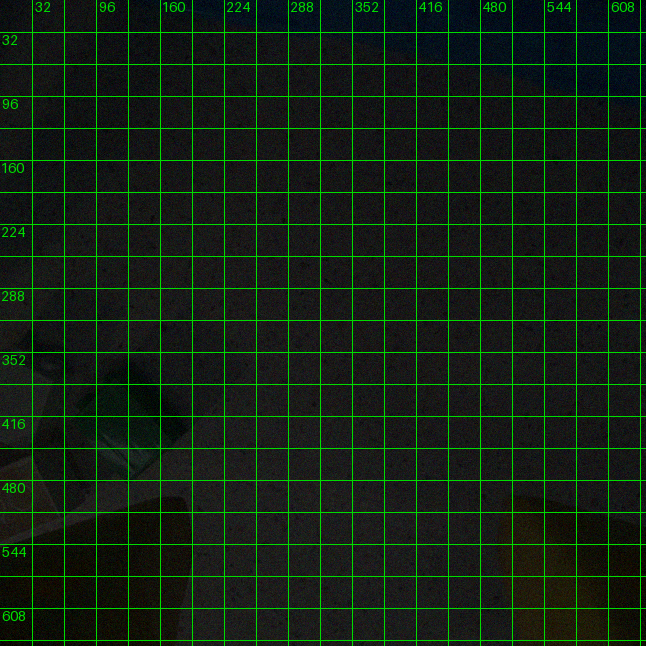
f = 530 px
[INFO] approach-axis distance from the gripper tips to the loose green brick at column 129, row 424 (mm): 119
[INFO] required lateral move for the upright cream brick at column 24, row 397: left
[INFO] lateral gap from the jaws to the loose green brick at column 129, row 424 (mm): 92 left
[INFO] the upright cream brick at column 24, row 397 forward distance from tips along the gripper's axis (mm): 127
